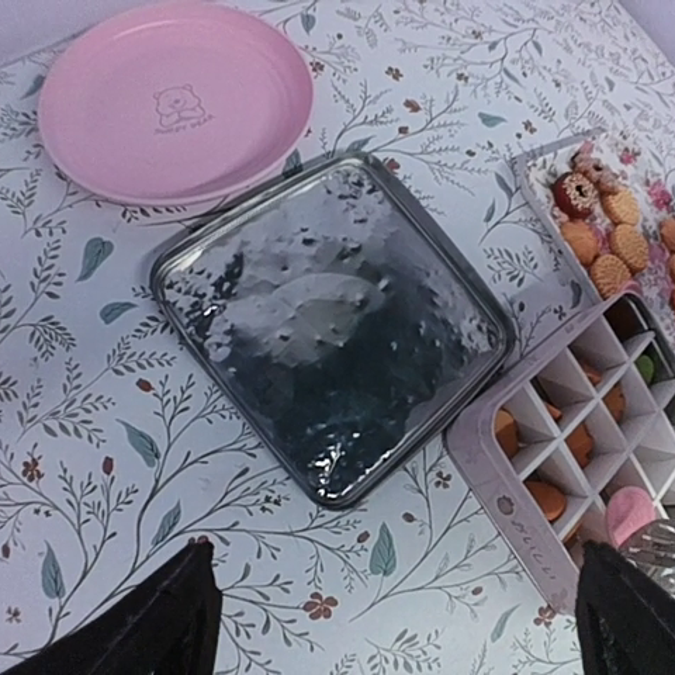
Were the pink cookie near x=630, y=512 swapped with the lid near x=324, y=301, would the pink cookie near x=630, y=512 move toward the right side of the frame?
no
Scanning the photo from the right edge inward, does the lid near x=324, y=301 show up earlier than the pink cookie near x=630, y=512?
no
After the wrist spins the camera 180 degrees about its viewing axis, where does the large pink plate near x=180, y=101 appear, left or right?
right
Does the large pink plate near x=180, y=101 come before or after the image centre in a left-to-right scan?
before
